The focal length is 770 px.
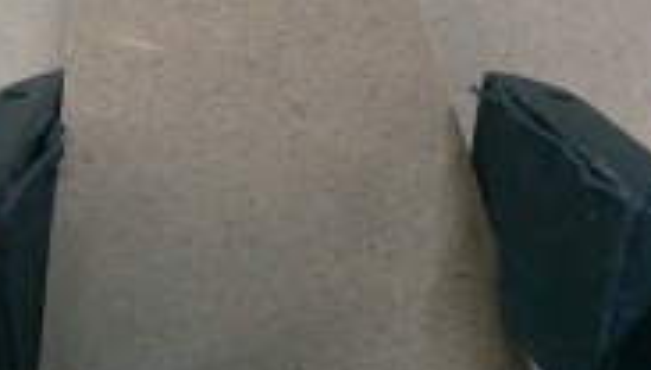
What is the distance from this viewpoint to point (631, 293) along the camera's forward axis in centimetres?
6.8

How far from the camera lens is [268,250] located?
0.251 ft

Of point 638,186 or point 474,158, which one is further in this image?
point 474,158

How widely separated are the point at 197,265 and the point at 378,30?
3.7 cm

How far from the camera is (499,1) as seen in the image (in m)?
0.128

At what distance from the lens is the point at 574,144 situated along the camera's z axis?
0.244 feet

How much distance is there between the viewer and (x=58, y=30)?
0.336 ft

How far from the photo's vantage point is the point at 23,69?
0.330ft

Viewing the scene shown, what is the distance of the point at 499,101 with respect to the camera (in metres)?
0.084

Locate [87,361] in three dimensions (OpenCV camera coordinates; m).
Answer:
(-0.021, 0.015, 0.067)

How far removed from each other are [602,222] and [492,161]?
1.8 centimetres

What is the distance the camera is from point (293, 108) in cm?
8.5

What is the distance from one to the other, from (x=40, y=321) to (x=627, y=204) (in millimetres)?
50

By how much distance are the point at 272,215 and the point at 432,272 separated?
0.67 inches

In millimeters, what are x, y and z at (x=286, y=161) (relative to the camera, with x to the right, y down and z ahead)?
(-4, -2, 82)

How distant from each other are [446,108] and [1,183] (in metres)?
0.050

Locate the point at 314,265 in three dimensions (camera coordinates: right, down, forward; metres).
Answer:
(-0.001, 0.008, 0.077)

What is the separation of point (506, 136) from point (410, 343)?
2.3 cm

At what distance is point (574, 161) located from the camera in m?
0.072

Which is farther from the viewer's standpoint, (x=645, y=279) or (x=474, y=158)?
(x=474, y=158)
